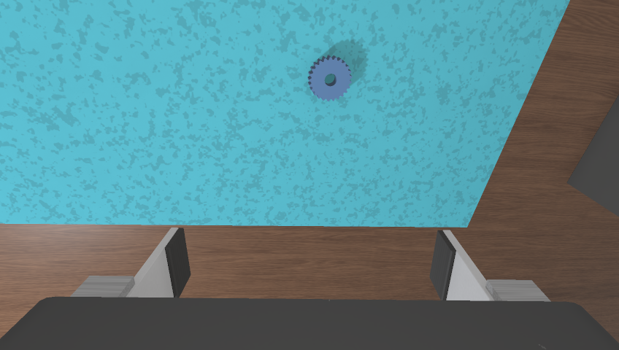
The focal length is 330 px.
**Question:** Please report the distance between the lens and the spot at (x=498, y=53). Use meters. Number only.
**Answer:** 0.327

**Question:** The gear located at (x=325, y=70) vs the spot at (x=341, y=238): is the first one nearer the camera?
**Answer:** Yes.

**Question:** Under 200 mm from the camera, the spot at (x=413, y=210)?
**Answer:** No.

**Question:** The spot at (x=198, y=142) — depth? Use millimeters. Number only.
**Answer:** 328

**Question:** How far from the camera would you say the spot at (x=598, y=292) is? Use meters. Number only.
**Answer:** 1.663

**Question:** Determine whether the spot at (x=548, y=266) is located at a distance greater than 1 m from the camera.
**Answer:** Yes.

